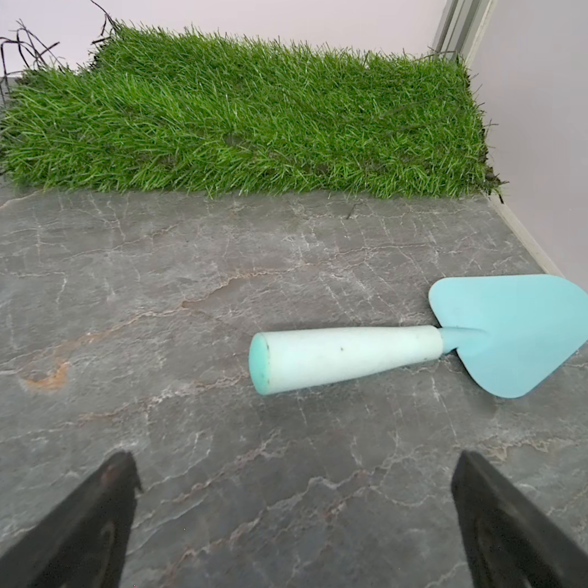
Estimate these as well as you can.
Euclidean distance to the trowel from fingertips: 4.6 inches
